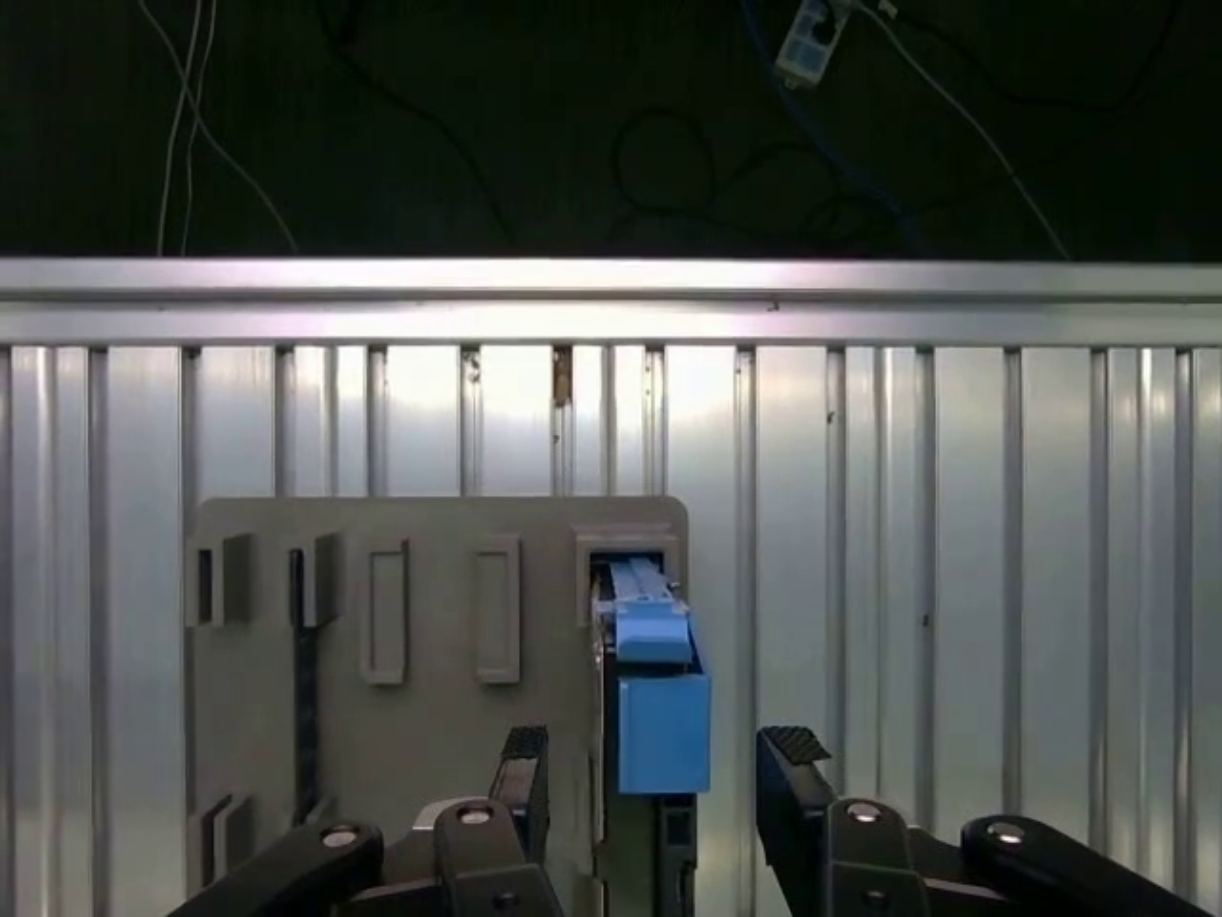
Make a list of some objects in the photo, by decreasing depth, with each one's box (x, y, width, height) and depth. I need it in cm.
blue cable: [739, 0, 176, 243], 116.3 cm
gray plastic panel: [185, 497, 502, 420], 31.7 cm
blue plastic connector: [601, 558, 109, 237], 17.1 cm

